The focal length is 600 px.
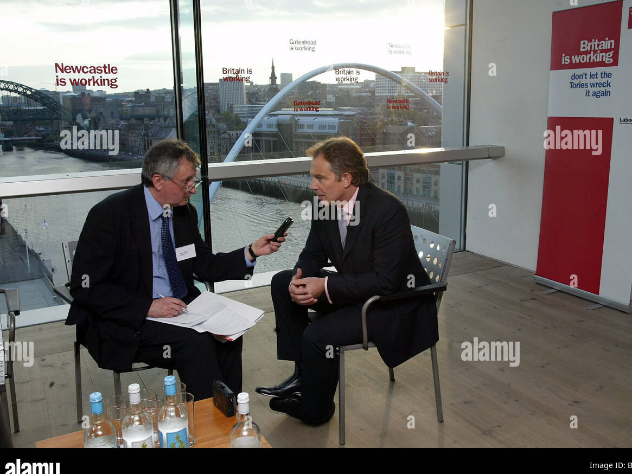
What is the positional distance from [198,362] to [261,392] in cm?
57

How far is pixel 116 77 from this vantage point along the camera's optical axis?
3934 mm

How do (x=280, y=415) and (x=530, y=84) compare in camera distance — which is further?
(x=530, y=84)

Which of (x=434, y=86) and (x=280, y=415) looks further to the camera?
(x=434, y=86)

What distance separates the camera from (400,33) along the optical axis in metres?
4.94

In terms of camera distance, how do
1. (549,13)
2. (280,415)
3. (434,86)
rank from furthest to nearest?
(434,86)
(549,13)
(280,415)

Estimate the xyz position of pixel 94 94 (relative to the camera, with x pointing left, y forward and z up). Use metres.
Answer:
(1.43, 3.90, 0.92)

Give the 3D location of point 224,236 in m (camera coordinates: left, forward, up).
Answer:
(0.68, 4.49, 0.00)

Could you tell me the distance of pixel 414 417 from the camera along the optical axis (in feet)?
9.12

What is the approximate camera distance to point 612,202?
4004 millimetres

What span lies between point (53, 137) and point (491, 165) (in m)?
3.49

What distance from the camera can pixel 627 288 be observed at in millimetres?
3949

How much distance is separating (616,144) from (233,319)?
292 cm

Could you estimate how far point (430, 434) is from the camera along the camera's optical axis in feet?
8.68

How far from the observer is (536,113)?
4.74 meters

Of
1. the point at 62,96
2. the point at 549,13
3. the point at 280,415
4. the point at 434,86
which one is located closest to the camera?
the point at 280,415

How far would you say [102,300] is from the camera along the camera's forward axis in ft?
7.94

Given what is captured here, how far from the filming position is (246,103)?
4388 mm

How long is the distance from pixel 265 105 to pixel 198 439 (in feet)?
10.2

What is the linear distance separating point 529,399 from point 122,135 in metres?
2.99

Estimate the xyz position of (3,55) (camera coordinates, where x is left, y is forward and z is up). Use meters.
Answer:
(1.86, 3.62, 1.08)

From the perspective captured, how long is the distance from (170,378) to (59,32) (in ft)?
9.53

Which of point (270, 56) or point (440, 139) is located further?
point (440, 139)
